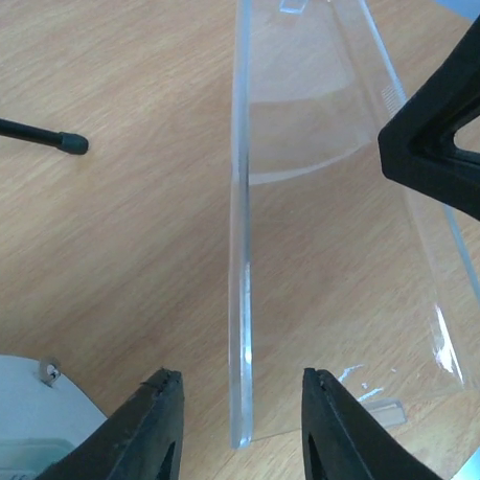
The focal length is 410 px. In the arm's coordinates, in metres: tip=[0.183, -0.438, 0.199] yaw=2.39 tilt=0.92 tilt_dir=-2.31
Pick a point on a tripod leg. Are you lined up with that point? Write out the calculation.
Tripod leg: at (72, 143)
Where the gripper would land if it went straight down: (251, 433)
Gap right in the picture ~ -0.155 m
Gap up in the picture ~ 0.227 m
Picture right, in the arm's axes = (cos(yaw), sin(yaw)) = (cos(2.39), sin(2.39)) = (-0.731, 0.683)
Picture up, in the arm's axes = (-sin(yaw), cos(yaw)) = (-0.683, -0.731)
Move = gap right * picture right + gap up * picture up = -0.155 * (-0.731, 0.683) + 0.227 * (-0.683, -0.731) = (-0.042, -0.272) m
New position = tip + move = (0.183, -0.438) + (-0.042, -0.272) = (0.141, -0.710) m
Distance to move = sqrt((-0.042)**2 + (-0.272)**2) = 0.275 m
Lined up (within 0.02 m)? 0.275 >= 0.02, so no
